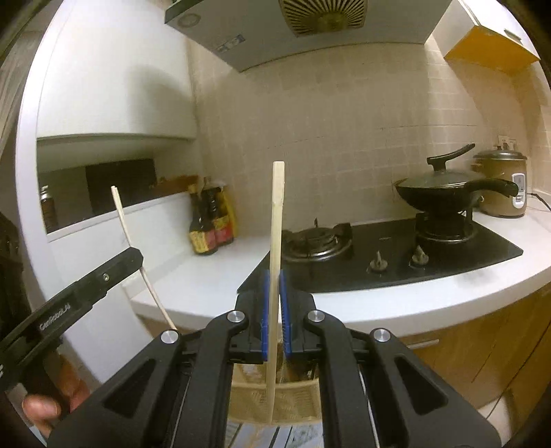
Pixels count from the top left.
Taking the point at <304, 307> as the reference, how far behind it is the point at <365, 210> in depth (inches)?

Around 28.4 inches.

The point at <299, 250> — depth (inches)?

Around 23.7 inches.

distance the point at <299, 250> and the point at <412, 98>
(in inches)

Around 30.5 inches.

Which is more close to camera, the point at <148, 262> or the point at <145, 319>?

The point at <145, 319>.

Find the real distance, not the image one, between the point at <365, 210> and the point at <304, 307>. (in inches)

Around 32.0 inches.

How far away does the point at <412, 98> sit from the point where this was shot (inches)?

Around 24.2 inches.

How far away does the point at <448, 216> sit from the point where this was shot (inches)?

Around 18.4 inches.

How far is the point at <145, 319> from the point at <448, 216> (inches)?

Around 37.5 inches.

